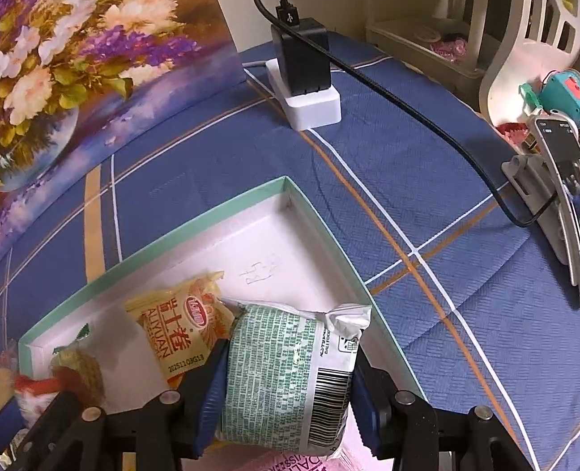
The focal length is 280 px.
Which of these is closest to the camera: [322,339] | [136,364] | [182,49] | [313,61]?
[322,339]

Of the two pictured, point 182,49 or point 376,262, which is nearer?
point 376,262

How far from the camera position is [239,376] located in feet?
0.302

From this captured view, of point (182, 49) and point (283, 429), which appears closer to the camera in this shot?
point (283, 429)

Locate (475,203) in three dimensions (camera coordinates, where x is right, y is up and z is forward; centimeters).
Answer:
(15.0, 3.1, 18.7)

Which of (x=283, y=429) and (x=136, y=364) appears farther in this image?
(x=136, y=364)

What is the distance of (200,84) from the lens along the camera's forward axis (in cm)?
28.9

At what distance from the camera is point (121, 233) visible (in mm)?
222

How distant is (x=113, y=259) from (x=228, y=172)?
0.424 ft

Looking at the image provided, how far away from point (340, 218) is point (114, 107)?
29.0cm

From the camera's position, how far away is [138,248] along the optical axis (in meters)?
0.210

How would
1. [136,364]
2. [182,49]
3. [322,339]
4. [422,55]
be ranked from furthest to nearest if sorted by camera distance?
[422,55] > [182,49] > [136,364] > [322,339]

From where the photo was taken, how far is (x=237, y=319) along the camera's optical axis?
0.349 ft

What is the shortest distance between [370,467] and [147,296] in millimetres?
166

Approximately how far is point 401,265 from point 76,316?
25.9 cm

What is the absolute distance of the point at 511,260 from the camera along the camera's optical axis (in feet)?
0.527

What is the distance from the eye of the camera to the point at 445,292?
6.23 inches

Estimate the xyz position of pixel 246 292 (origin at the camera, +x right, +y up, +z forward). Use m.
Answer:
(-0.028, -0.037, 0.176)

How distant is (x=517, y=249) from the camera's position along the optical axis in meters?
0.163

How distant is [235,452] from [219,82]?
1.216ft

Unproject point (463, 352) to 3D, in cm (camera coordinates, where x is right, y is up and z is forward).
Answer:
(11.1, -7.0, 13.7)

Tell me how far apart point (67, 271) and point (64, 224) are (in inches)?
2.93

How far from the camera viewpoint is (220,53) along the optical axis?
0.273 metres
